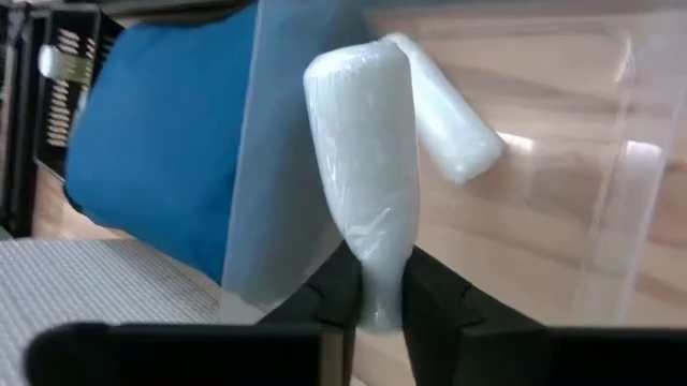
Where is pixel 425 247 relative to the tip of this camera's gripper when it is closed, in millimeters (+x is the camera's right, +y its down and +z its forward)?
(33, 9, 75)

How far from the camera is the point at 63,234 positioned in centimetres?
45.4

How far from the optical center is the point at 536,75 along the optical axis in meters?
0.16

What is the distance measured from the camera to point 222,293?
6.44 inches

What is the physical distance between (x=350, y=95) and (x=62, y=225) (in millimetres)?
528

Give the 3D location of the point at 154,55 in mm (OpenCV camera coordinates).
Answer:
(-125, -92, 227)

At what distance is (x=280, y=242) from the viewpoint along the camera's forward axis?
0.18 meters

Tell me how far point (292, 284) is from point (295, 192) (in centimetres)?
5.5

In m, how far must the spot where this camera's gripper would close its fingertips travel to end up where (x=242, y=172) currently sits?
0.08

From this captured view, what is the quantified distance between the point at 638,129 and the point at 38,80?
2.159ft

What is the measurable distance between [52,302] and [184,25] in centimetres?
18.6

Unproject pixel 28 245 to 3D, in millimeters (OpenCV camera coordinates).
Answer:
(-217, 35, 237)

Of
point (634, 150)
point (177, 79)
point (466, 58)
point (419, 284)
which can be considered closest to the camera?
point (419, 284)

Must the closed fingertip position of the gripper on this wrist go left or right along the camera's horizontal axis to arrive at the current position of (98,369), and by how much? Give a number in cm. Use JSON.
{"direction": "left", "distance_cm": 3.6}

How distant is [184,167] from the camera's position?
0.19 m

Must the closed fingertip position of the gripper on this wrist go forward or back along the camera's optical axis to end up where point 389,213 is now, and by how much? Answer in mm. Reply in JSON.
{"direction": "back", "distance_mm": 21}

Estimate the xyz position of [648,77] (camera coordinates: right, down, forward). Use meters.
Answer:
(0.120, -0.046, 0.135)

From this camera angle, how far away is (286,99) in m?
0.17

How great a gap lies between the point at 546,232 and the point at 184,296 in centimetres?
22.2

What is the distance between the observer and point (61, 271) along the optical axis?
0.719 ft

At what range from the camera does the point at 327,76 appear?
83 millimetres

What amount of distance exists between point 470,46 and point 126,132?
0.21 m

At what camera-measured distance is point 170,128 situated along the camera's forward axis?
200 mm

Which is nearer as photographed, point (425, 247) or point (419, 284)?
point (419, 284)

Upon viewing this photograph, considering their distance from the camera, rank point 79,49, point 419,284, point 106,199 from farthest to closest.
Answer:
1. point 79,49
2. point 106,199
3. point 419,284

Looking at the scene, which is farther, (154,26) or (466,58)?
(154,26)

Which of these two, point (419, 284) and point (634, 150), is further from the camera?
point (634, 150)
